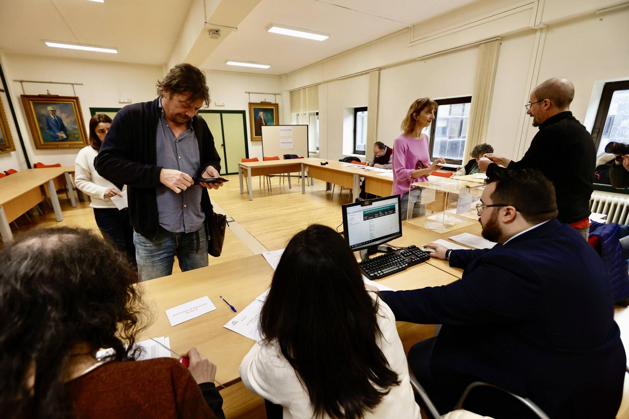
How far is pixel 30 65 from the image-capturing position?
6.51 m

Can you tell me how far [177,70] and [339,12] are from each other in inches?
162

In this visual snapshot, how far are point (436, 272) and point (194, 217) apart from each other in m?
1.39

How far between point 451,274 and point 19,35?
8066 mm

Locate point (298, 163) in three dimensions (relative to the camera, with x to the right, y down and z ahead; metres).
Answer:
(-0.38, -1.10, 6.54)

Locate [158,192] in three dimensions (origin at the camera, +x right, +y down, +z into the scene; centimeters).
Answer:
(-80, -9, 141)

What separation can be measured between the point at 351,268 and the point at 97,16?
5935 mm

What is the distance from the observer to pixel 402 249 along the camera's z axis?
1.76 meters

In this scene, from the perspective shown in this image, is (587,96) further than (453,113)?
No

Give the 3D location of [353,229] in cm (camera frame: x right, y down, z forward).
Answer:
(22, 11, 157)

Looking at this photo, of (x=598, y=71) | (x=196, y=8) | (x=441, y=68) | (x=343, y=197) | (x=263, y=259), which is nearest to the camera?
(x=263, y=259)

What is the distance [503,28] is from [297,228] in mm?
4073

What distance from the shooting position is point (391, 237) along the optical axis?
5.73ft

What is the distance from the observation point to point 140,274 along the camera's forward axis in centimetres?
152

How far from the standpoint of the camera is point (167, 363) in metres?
0.56

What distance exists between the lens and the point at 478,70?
4328mm

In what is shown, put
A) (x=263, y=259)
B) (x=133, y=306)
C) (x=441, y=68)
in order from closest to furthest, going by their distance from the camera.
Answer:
(x=133, y=306) → (x=263, y=259) → (x=441, y=68)

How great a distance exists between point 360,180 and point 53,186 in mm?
5286

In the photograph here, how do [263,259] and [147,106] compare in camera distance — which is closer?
[147,106]

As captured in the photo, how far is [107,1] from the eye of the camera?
3.84 metres

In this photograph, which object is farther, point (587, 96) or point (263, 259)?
point (587, 96)

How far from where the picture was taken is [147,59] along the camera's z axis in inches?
282

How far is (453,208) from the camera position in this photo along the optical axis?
94.2 inches
